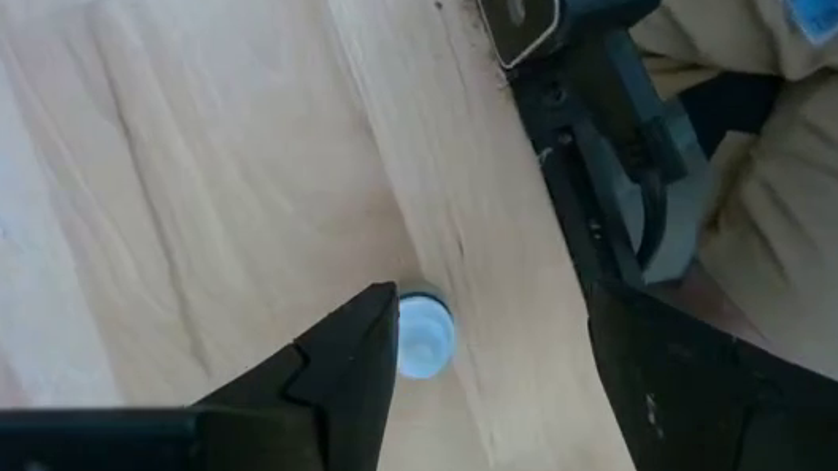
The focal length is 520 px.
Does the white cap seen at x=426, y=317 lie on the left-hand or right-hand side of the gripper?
Left.
